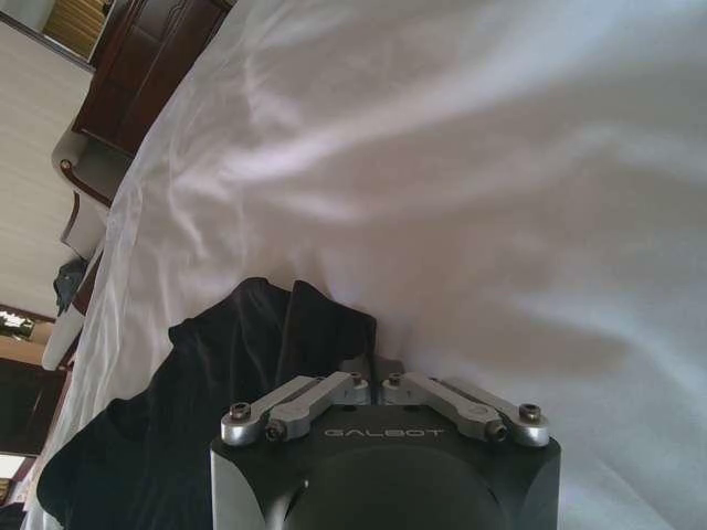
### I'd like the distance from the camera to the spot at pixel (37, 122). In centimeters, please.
295.9 centimeters.

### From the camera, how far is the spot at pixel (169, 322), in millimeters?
508 millimeters.

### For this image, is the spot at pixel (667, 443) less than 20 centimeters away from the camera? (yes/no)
Yes.

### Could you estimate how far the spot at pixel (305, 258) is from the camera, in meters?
0.335 meters.

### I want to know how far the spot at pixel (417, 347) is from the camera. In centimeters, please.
21.5 centimeters.

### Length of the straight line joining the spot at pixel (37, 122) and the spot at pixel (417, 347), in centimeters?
366.0 centimeters.

